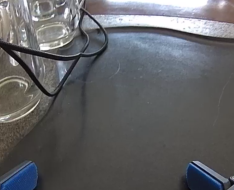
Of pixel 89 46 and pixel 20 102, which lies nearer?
pixel 20 102

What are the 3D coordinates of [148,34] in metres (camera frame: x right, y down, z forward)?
(0.040, -0.078, 0.292)

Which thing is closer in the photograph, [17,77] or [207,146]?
[207,146]

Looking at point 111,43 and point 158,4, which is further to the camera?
point 158,4

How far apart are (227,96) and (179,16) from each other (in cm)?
17.1

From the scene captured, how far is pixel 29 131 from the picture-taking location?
17.9cm

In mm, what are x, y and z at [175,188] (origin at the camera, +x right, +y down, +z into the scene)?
(40, 63, 146)

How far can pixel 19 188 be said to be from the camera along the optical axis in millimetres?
107

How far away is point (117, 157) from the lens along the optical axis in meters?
0.164

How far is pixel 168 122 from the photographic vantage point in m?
0.188

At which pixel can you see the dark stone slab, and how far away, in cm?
[160, 103], 20.3 cm

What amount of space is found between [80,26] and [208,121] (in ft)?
0.664

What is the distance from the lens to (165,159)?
0.163 metres

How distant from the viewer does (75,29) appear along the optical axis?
0.945 feet

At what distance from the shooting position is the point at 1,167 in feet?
0.504

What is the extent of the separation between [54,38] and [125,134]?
0.158 metres

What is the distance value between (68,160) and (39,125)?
4.2 centimetres

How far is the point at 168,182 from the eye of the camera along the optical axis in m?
0.150

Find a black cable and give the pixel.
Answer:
(37, 54)
